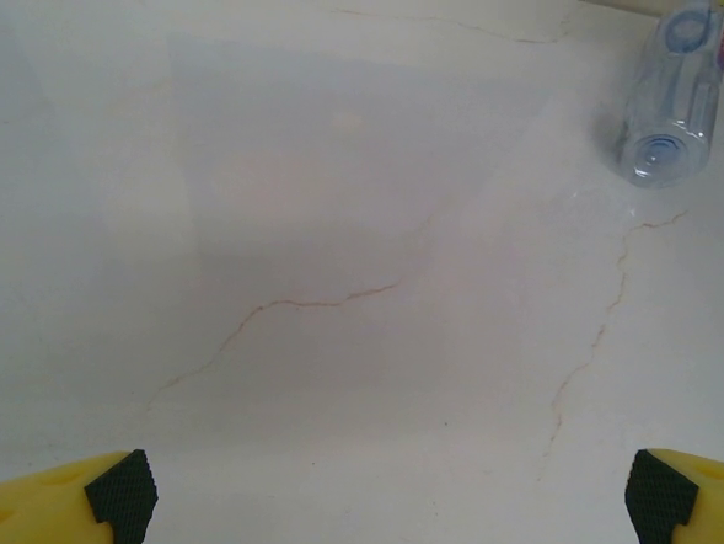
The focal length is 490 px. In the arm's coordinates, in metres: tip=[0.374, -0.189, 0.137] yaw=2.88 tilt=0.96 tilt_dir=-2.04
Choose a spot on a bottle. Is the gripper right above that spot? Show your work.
Bottle: pixel (671, 105)
Where the gripper would land: (304, 511)
Gap right in the picture ~ 0.204 m
Gap up in the picture ~ 0.228 m
Picture right, in the arm's axes = (cos(yaw), sin(yaw)) = (cos(2.88), sin(2.88)) = (-0.966, 0.259)
Picture up, in the arm's axes = (-sin(yaw), cos(yaw)) = (-0.259, -0.966)
Move = gap right * picture right + gap up * picture up = 0.204 * (-0.966, 0.259) + 0.228 * (-0.259, -0.966) = (-0.256, -0.167) m
Goal = tip + move = (0.374, -0.189) + (-0.256, -0.167) = (0.118, -0.356) m
Length of the move = sqrt((-0.256)**2 + (-0.167)**2) = 0.306 m
Lined up (within 0.02 m)? 0.306 >= 0.02, so no
